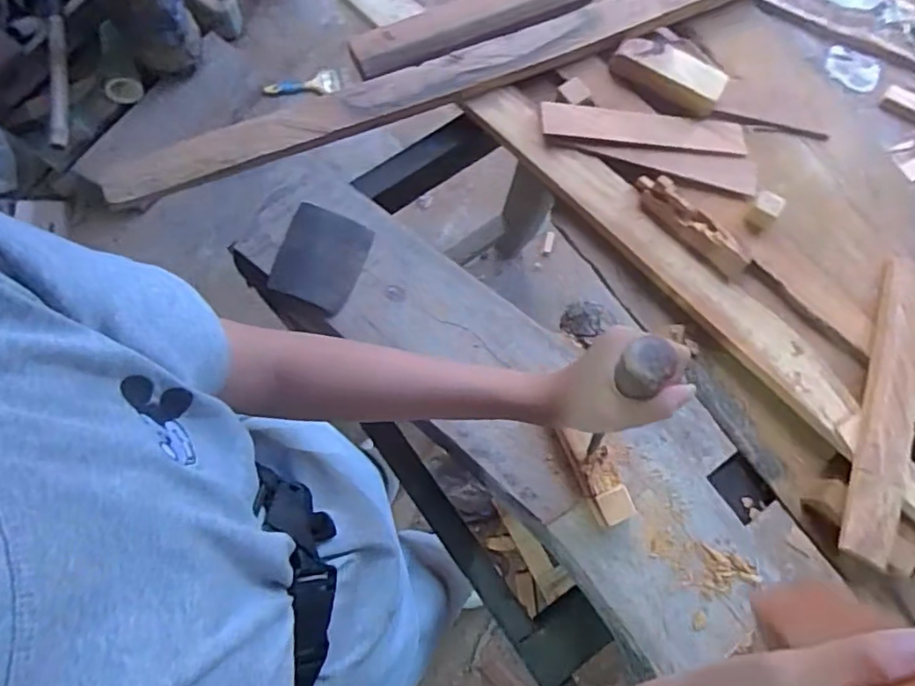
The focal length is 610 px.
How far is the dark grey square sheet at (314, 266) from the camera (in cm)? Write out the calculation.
Edge pixels: (339, 214), (300, 301)
Physical span ≈ 9.8 cm
Apparent span = √((339 − 300)² + (301 − 214)²) = 95 px
Depth = focal length × physical span ÷ apparent span = 610 × 9.8 ÷ 95 = 62.9 cm
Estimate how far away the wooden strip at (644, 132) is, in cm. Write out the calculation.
Edge pixels: (539, 118), (744, 141)
Physical span ≈ 25.0 cm
Apparent span = √((744 − 539)² + (141 − 118)²) = 206 px
Depth = focal length × physical span ÷ apparent span = 610 × 25.0 ÷ 206 = 74.0 cm
